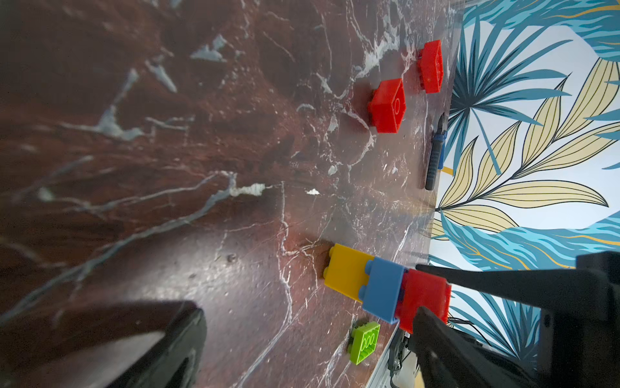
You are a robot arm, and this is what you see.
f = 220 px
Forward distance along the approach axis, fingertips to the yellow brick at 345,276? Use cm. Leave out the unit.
5.7
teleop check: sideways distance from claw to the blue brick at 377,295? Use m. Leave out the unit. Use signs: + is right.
0.042
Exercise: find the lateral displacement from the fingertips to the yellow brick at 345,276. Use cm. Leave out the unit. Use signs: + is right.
2.7
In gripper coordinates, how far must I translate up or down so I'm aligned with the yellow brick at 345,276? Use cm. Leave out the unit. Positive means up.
-3.8
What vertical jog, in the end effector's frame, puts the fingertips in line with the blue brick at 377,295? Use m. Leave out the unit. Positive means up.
-0.026
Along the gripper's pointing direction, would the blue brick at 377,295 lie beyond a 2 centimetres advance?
yes
